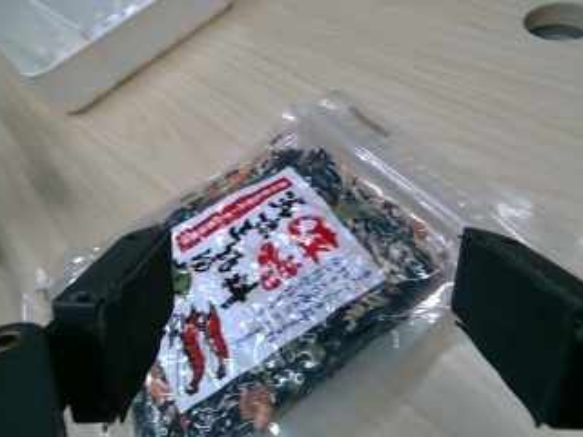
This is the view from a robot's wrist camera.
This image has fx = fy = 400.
Prompt: is the camera less than 40 centimetres away from the snack packet seen at (290,274)
Write 1 for yes and 0 for no.
Response: 1

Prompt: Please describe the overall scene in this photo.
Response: A clear resealable bag of dark, mixed dried food lies on a light wood-grain surface, with a white label bearing red and black Japanese writing and a picture of red chillies. Two black gripper fingers extend into view on either side of the bag. Part of a white container is visible at the upper left, and there is a round hole in the surface at the upper right.

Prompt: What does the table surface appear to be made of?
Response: Light wood or wood-effect laminate.

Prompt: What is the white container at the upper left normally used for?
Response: Holding or organising small items.

